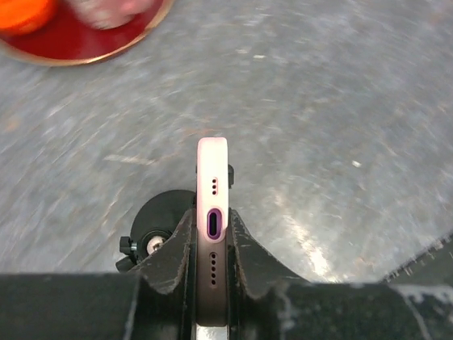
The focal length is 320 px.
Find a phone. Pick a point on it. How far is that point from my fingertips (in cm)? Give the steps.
Where the fingertips would meet: at (214, 216), depth ≈ 14.9 cm
Phone: at (211, 148), depth ≈ 13.2 cm
Ahead = object depth - fingertip depth = 13.2 - 14.9 = -1.7 cm
Right of the fingertips ≈ -0.1 cm
Down from the fingertips ≈ -3.1 cm
Distance = sqrt(ahead^2 + right^2 + down^2) = sqrt((-1.7)^2 + (-0.1)^2 + (-3.1)^2) = 3.5 cm
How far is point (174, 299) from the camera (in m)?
0.06
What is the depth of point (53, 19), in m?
0.43
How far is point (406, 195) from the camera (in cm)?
44.0
